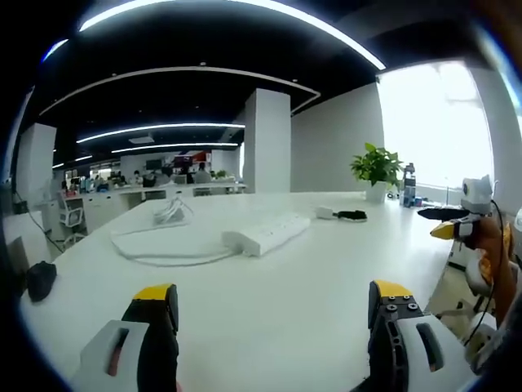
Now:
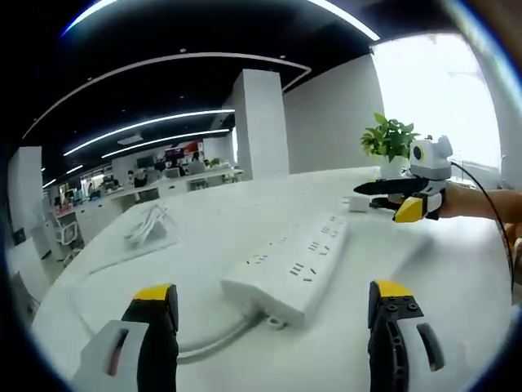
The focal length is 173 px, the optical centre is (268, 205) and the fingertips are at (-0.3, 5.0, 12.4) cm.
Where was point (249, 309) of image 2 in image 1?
[235, 247]
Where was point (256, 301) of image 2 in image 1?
[238, 243]
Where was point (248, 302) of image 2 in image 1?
[233, 244]
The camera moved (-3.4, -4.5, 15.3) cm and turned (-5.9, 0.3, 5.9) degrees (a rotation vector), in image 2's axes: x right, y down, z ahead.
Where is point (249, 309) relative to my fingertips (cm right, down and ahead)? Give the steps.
Same point in image 1: (235, 247)
Lens distortion: too large to triangulate
Depth by eye ≈ 13.2 cm
Right of the camera ≈ -1.7 cm
Down from the camera ≈ 9.3 cm
Offset = (right, down, depth) - fingertips = (-1.7, 9.3, 13.2) - (-0.3, 5.0, 12.4) = (-1.4, 4.3, 0.8) cm
Between the fingers? no
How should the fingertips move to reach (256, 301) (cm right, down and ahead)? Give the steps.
Same point in image 1: (238, 243)
Lens distortion: too large to triangulate
Depth by eye ≈ 13.2 cm
Right of the camera ≈ -1.1 cm
Down from the camera ≈ 8.3 cm
Offset = (right, down, depth) - fingertips = (-1.1, 8.3, 13.2) - (-0.3, 5.0, 12.4) = (-0.8, 3.3, 0.8) cm
Between the fingers? no
